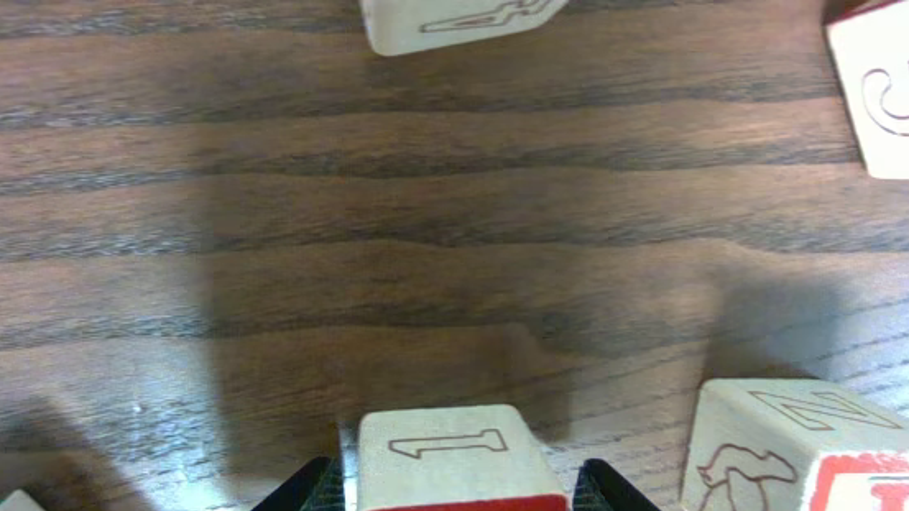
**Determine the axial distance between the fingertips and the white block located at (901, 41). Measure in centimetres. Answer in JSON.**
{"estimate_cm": 2}

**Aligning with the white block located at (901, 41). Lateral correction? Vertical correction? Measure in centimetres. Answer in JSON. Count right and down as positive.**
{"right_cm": 7, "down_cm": -7}

